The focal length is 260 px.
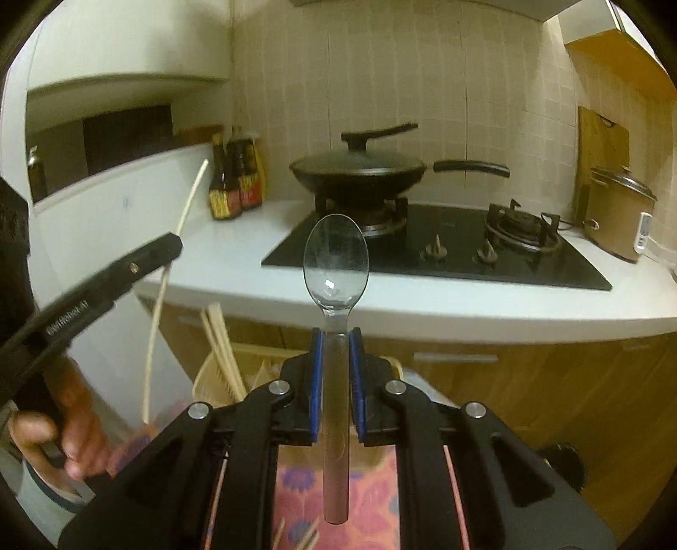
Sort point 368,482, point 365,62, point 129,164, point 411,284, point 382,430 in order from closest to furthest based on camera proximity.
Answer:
1. point 382,430
2. point 368,482
3. point 411,284
4. point 129,164
5. point 365,62

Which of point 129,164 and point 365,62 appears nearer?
point 129,164

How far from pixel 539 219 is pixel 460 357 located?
411 millimetres

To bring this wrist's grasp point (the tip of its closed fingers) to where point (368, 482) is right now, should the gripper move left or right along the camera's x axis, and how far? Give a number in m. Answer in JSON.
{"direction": "right", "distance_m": 0.035}

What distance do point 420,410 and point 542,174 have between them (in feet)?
3.21

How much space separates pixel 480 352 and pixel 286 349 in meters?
0.34

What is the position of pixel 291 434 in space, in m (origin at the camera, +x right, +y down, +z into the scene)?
(-0.013, 0.045, 0.063)

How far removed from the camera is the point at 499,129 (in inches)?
24.49

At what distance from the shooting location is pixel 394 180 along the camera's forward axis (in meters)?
0.47

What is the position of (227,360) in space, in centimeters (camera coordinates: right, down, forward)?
(-10.9, 8.4, 23.2)

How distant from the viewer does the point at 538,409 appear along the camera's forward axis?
16.43 inches

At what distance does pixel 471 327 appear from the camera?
0.32 metres

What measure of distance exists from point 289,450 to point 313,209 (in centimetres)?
65.7

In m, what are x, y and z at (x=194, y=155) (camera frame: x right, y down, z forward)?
(-0.434, -0.365, 0.642)

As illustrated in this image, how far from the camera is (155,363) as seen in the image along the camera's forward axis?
55.4cm

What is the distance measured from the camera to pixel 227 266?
478mm

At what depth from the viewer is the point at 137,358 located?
0.49 m

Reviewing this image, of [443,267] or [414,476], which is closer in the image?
[414,476]

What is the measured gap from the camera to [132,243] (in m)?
0.48

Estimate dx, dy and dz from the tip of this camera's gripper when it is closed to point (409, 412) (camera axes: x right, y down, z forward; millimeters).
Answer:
(20, 4, -62)

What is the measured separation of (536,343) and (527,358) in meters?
0.04

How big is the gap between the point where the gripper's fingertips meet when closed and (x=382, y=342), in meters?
0.27

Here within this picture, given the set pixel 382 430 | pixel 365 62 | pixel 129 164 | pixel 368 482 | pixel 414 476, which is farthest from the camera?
pixel 365 62

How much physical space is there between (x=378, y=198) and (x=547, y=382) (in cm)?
54.1

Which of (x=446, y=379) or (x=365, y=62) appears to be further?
(x=365, y=62)

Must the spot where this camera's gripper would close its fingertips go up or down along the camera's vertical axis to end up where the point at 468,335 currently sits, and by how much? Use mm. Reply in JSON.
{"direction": "down", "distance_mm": 49}

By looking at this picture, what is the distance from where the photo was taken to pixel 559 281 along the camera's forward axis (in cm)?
35.0
